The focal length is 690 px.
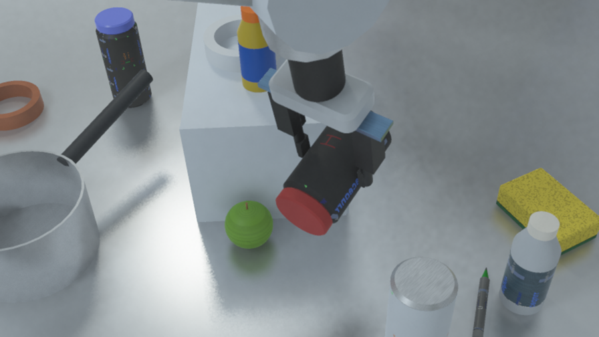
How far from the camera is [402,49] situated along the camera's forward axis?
47.07 inches

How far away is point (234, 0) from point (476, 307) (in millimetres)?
487

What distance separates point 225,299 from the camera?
81.9 cm

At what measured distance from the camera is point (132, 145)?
40.53 inches

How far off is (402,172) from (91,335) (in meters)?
0.460

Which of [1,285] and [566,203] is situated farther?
[566,203]

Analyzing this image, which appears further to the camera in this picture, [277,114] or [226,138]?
[226,138]

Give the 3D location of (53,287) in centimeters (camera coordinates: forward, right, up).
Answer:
(82.6, -29.3, -14.2)

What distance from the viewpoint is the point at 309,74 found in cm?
57.0

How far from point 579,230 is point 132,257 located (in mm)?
550

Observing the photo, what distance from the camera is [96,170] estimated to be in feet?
3.250

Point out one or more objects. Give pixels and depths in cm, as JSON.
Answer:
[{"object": "marker", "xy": [481, 305], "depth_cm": 78.7}, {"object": "jar", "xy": [322, 183], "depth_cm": 68.8}, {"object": "bottle", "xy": [253, 51], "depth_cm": 81.2}]

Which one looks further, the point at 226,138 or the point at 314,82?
the point at 226,138

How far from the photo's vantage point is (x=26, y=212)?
3.042 ft

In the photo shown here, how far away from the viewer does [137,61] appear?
1.046m

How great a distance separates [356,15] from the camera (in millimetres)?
484

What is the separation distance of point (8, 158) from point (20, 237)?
103mm

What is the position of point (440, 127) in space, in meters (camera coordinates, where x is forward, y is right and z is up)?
(1.039, 0.211, 0.062)
